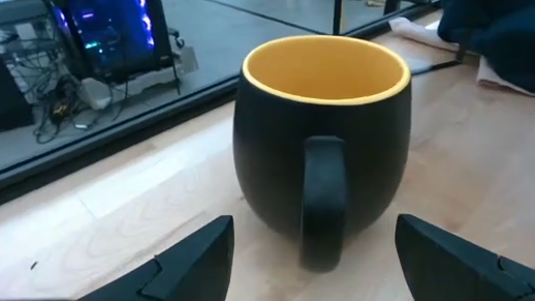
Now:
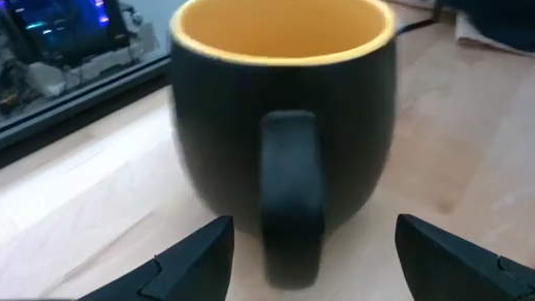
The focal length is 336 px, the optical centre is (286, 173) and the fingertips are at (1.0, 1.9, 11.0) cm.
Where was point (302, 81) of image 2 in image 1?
[337, 116]
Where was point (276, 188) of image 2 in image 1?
[313, 192]
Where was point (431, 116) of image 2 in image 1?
[447, 148]
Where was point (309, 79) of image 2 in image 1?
[343, 115]
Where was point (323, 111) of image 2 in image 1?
[351, 139]
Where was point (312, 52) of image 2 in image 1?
[346, 94]
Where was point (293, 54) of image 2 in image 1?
[332, 96]
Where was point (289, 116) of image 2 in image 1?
[325, 140]
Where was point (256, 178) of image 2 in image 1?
[300, 186]
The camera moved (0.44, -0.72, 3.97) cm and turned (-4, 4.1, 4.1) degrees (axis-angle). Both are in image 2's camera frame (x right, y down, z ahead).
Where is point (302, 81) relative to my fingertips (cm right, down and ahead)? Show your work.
In image 1: (337, 116)
Lens distortion: small
Without the rotation = (337, 116) rotated by (4, -4.1, -4.1) degrees = (308, 89)
Shift in y = 89 − 81 = 8 px, too small to triangulate
Estimated depth ≈ 10.3 cm
Right of the camera = (x − centre x) × depth ÷ focal length = (302 − 286) × 10.3 ÷ 336 = 0.5 cm
Down from the camera = (y − centre y) × depth ÷ focal length = (81 − 173) × 10.3 ÷ 336 = -2.8 cm
From the fingertips = (right, down, depth) − fingertips = (0.5, -2.8, 10.3) − (1.0, 1.9, 11.0) = (-0.5, -4.7, -0.7) cm
Would the fingertips close on that exact spot? no
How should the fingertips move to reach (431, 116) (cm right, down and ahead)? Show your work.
In image 1: (447, 148)
Lens distortion: small
Without the rotation = (447, 148) rotated by (4, -4.1, -4.1) degrees = (417, 115)
Shift in x = 417 − 431 = -14 px
Pixels from centre = 417 − 286 = 131 px
Depth = (focal length × move right − pixels from centre × move ahead) ÷ shift = (336 × 0.44 − 131 × 3.97) ÷ (-14) = (147.84 − 520.07) ÷ (-14) = -372.23 ÷ (-14) = 26.6 cm
Right of the camera = (x − centre x) × depth ÷ focal length = (431 − 286) × 26.6 ÷ 336 = 11.5 cm
Down from the camera = (y − centre y) × depth ÷ focal length = (116 − 173) × 26.6 ÷ 336 = -4.5 cm
From the fingertips = (right, down, depth) − fingertips = (11.5, -4.5, 26.6) − (1.0, 1.9, 11.0) = (10.5, -6.4, 15.6) cm
Would the fingertips close on that exact spot? no
